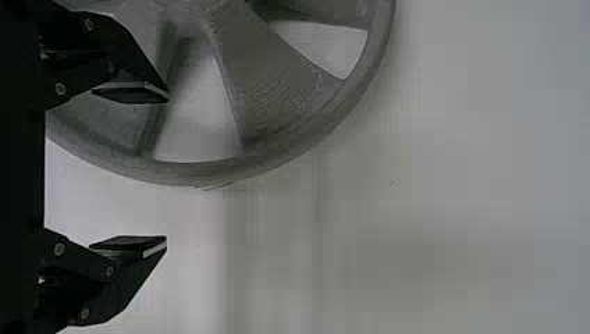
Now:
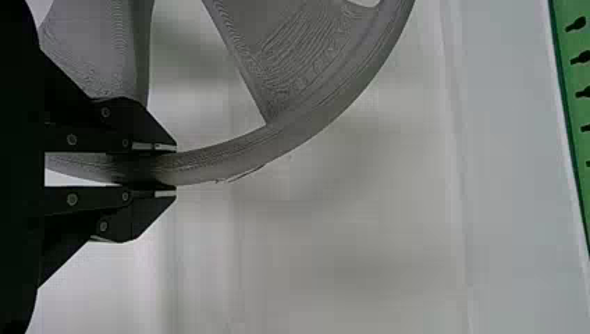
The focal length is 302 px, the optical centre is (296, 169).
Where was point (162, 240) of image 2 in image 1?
[222, 282]
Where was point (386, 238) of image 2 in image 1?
[521, 304]
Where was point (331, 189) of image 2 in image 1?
[446, 230]
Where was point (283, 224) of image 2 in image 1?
[376, 274]
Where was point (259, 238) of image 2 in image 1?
[344, 290]
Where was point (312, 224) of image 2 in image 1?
[416, 277]
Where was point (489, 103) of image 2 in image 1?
out of view
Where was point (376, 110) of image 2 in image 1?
[516, 120]
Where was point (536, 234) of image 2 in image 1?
out of view
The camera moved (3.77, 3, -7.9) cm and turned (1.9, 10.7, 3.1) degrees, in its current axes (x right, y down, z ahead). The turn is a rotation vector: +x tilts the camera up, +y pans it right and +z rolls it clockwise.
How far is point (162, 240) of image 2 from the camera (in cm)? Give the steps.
In image 1: (222, 282)
Lens distortion: small
Corrected for the turn = (222, 282) rotated by (-1.9, -10.7, -3.1) degrees = (164, 307)
Parallax in y = 307 − 240 = 67 px
Pixels from centre = 307 − 169 = 138 px
Depth = (focal length × move down − pixels from centre × move ahead) ÷ parallax = (302 × 3 − 138 × (-7.9)) ÷ 67 = (906 − (-1090.2)) ÷ 67 = 1996.2 ÷ 67 = 29.8 cm
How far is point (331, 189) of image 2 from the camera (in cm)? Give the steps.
In image 1: (446, 230)
Lens distortion: small
Corrected for the turn = (446, 230) rotated by (-1.9, -10.7, -3.1) degrees = (385, 230)
Parallax in x = 385 − 331 = 54 px
Pixels from centre = 385 − 296 = 89 px
Depth = (focal length × move right − pixels from centre × move ahead) ÷ parallax = (302 × 3.77 − 89 × (-7.9)) ÷ 54 = (1138.54 − (-703.1)) ÷ 54 = 1841.64 ÷ 54 = 34.1 cm
